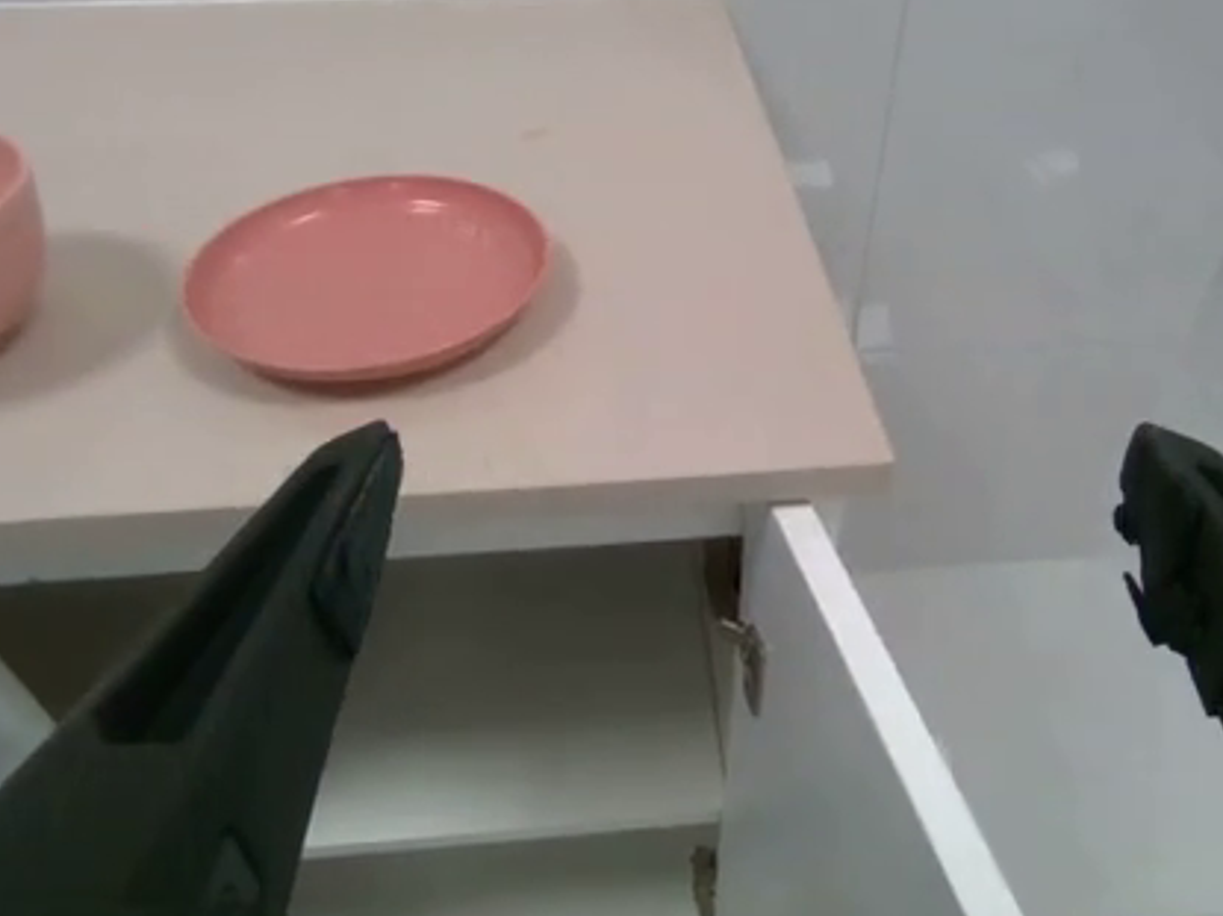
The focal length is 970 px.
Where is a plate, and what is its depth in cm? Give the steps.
Location: (363, 272)
Endpoints: (183, 291), (548, 273)
Apparent span = √((548 - 183)² + (291 - 273)²) = 365 px
Real span ≈ 16.7 cm
Distance from the camera = focal length · real span / apparent span = 970 · 16.7 / 365 = 44.4 cm
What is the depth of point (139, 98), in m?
0.632
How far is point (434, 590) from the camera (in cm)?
77.1
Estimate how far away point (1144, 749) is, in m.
1.106
